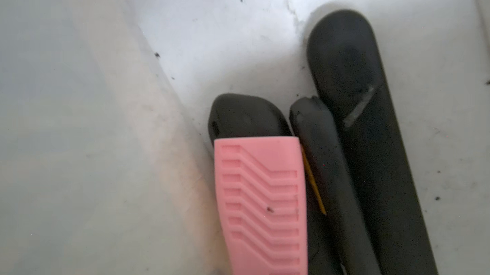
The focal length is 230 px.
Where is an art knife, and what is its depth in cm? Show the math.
Position in the image: (334, 204)
Edge pixels: (326, 214), (358, 203)
Span in the image = sqrt((358 - 326)**2 + (214 - 203)**2) = 34 px
Real span ~ 1.6 cm
Distance from the camera = focal length * real span / span in the image = 230 * 1.6 / 34 = 10.8 cm
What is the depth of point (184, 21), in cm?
11.9
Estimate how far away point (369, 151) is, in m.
0.108
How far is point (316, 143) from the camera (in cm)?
10.5
